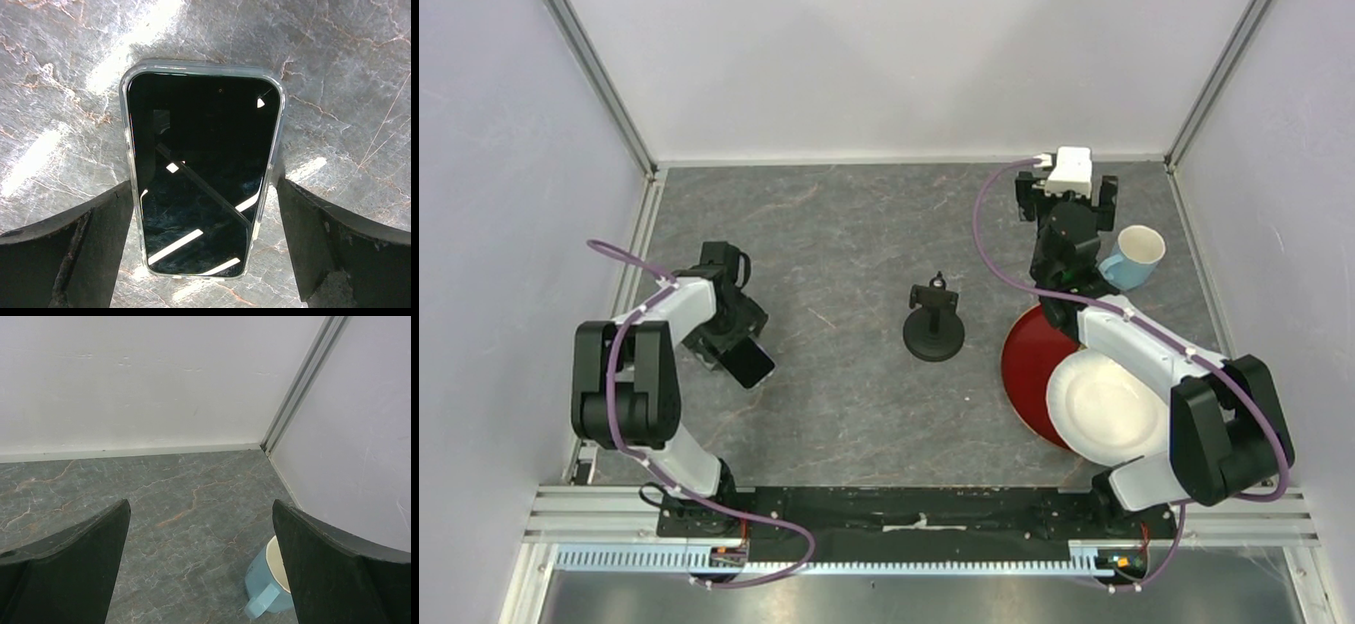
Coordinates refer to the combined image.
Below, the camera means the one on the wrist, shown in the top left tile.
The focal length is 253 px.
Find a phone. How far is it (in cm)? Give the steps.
Pixel: (202, 173)
Opposite edges: (130, 167), (270, 173)
Size in the image = √((270 − 130)² + (173 − 167)²) = 140 px
Real size ≈ 7.8 cm
Distance = focal length × real size / size in the image = 253 × 7.8 / 140 = 14.1 cm
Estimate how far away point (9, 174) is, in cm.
15.0
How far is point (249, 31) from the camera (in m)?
0.11
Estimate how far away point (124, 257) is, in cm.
18.9
